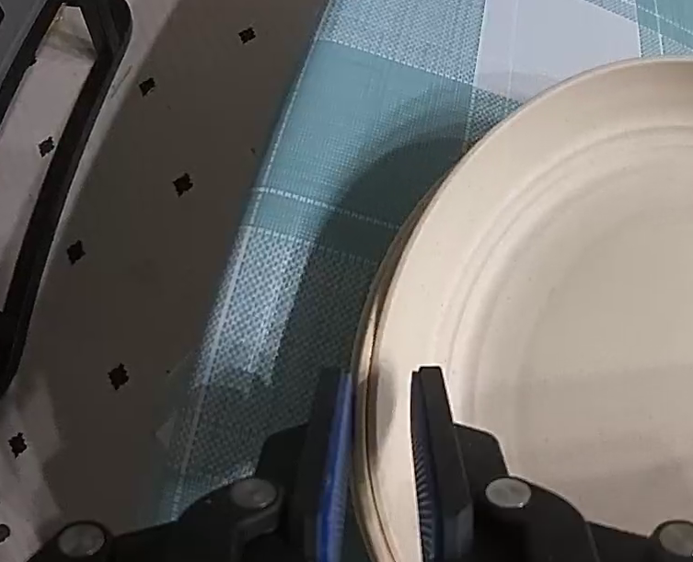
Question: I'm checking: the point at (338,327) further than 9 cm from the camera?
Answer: yes

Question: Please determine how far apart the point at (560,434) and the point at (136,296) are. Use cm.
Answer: Estimated: 51.8 cm.

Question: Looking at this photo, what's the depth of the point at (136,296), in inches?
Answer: Looks like 22.7 in.

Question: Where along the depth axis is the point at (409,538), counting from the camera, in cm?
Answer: It's 11.7 cm away.

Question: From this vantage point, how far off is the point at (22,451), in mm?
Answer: The point at (22,451) sits about 521 mm away.

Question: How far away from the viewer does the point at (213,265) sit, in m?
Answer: Estimated at 0.596 m.

